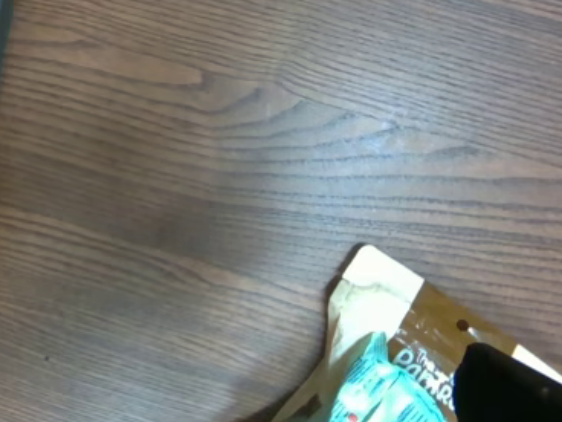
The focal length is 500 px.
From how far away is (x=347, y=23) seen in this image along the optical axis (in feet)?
1.061

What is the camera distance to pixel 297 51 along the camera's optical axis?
1.057 ft

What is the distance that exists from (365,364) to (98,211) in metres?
0.195

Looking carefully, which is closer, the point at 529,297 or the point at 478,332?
the point at 478,332

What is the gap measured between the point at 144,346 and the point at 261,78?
19.8cm

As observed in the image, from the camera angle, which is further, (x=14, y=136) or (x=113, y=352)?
(x=113, y=352)

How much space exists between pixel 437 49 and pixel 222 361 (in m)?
0.251

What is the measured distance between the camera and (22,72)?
0.306 meters

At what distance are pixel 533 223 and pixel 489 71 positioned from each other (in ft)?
0.343

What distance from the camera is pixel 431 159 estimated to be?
1.113ft

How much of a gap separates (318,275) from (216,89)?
142mm

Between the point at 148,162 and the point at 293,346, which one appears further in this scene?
the point at 293,346

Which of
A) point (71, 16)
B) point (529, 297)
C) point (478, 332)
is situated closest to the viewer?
point (71, 16)

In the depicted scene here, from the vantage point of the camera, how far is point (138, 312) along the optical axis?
0.334 metres

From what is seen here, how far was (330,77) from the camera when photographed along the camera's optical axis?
0.326 metres

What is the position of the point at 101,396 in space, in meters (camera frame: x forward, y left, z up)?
(0.340, 0.127, -0.131)

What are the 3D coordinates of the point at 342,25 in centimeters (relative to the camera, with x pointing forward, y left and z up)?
(32.3, -3.9, 12.0)

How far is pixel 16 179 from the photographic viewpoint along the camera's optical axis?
1.030 ft

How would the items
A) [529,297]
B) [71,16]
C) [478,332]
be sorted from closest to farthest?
[71,16], [478,332], [529,297]

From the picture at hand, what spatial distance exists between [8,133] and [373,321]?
0.267 m

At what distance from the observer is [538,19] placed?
13.19 inches

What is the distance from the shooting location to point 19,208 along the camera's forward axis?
0.317 meters

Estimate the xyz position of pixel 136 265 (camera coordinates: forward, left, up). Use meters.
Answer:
(0.329, 0.099, -0.037)
